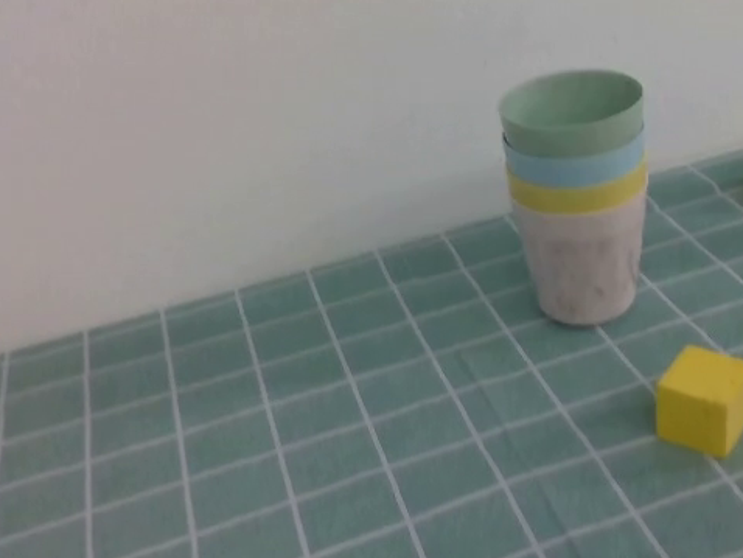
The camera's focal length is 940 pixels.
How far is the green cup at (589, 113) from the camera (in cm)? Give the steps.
Real size ~ 7.6 cm
Endpoints: (499, 113), (641, 113)
Apparent size = 641 - 499 = 142 px
Depth = focal length * real size / apparent size = 940 * 7.6 / 142 = 50.3 cm
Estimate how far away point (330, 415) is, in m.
0.54
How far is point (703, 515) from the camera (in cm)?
44.4
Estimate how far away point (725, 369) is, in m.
0.47
